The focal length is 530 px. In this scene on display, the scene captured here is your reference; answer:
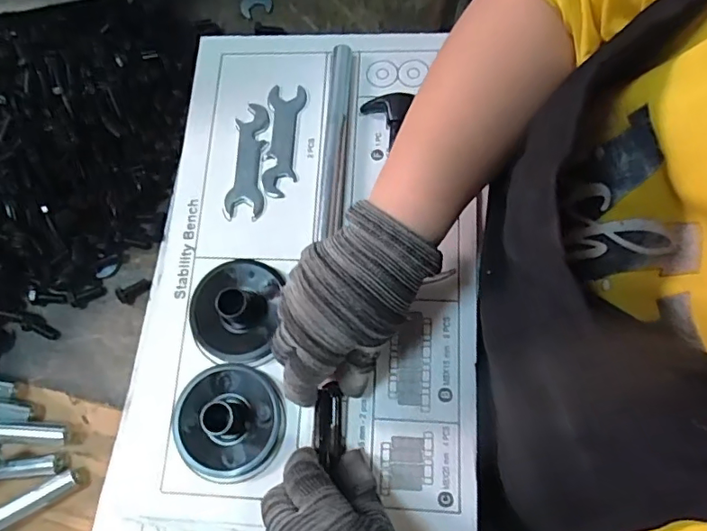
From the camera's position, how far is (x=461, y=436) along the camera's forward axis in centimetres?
33.9

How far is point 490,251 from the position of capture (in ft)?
1.06

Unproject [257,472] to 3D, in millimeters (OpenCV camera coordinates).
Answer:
(-63, 135, 341)

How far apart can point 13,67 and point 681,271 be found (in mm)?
470

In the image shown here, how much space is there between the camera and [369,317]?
29.1cm

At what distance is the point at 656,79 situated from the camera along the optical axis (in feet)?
0.64

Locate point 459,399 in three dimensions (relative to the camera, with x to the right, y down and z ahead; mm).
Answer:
(70, 88, 345)

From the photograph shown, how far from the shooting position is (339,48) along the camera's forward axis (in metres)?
0.42

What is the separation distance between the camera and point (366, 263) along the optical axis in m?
0.29

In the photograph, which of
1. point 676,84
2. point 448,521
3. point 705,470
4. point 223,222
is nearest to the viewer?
point 705,470

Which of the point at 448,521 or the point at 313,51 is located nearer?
the point at 448,521

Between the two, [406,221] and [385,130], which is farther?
[385,130]

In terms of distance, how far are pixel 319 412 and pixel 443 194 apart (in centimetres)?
16.0

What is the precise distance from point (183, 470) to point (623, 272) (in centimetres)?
29.0

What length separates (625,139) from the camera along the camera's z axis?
0.21 m

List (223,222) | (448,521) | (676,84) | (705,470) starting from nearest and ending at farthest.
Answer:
(705,470) < (676,84) < (448,521) < (223,222)

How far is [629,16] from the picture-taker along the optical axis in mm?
263

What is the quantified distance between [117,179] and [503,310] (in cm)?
32.1

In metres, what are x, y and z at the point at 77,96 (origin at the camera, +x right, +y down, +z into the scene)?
(-0.218, -0.134, 0.420)

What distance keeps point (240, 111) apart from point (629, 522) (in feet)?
1.21

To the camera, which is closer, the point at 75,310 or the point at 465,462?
the point at 465,462

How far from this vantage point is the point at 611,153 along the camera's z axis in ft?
0.73

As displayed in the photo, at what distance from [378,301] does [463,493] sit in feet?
0.46
